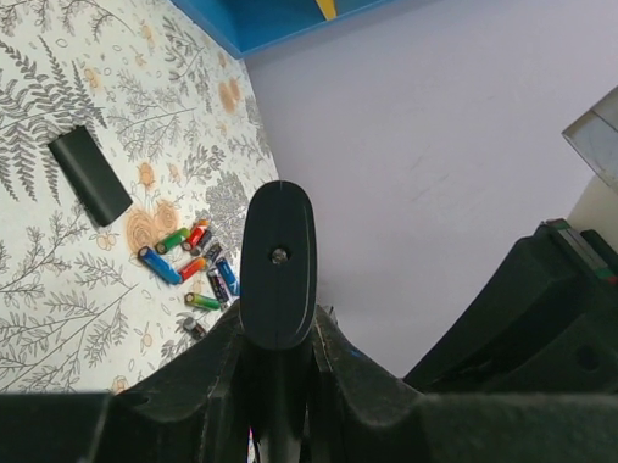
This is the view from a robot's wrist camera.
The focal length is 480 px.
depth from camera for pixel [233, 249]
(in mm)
504
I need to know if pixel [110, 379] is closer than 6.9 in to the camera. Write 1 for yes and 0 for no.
0
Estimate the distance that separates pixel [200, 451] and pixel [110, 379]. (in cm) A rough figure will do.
27
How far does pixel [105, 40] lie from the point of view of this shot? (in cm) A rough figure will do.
37
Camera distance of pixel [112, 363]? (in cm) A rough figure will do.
29
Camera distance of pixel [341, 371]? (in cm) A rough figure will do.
9
